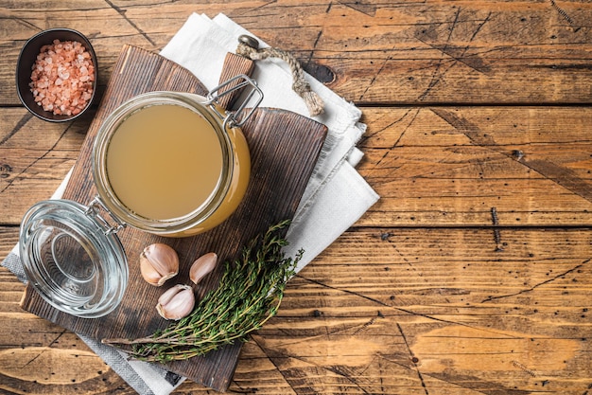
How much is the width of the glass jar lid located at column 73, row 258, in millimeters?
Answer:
Approximately 101 millimeters
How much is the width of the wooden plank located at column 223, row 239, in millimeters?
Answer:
Approximately 156 millimeters
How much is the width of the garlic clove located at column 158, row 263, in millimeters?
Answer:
Approximately 32 millimeters
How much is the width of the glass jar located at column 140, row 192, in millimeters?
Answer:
Approximately 94 millimeters
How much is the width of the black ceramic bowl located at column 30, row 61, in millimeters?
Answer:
Approximately 69 millimeters
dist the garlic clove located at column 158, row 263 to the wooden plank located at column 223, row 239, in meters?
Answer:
Approximately 0.056 meters
